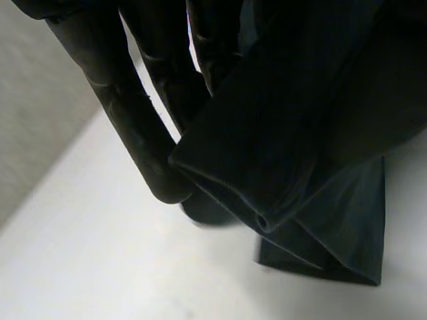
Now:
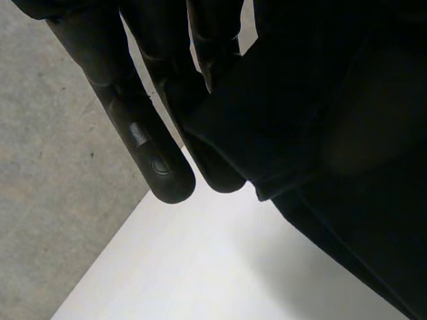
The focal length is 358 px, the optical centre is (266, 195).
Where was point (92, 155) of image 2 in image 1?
[21, 115]
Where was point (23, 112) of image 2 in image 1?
out of view
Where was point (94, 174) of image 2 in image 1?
[23, 130]
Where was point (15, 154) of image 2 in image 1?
out of view
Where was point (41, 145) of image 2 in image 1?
out of view
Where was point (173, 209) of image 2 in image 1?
[91, 156]
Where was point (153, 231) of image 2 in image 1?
[76, 171]
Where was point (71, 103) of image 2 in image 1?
[2, 73]
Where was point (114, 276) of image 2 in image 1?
[46, 205]
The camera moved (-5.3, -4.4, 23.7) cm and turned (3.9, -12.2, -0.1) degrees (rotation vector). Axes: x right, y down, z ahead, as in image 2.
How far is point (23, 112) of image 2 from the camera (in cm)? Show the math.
Same point in image 1: out of view, so can't triangulate
Depth by eye ~ 47.6 cm
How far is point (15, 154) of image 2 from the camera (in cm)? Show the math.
Same point in image 1: out of view, so can't triangulate
Depth by eye ~ 48.4 cm
